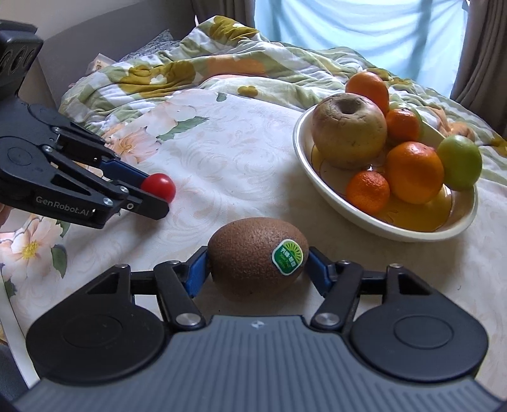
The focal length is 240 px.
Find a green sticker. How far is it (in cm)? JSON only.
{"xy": [287, 255], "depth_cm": 11.4}
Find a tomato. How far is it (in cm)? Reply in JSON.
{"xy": [159, 185], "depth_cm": 18.1}
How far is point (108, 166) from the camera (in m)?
0.167
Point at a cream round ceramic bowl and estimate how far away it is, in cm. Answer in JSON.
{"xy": [303, 135], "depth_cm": 21.0}
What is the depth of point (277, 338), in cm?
5.0
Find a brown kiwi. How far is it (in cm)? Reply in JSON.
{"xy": [243, 268], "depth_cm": 11.0}
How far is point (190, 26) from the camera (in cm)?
124.1
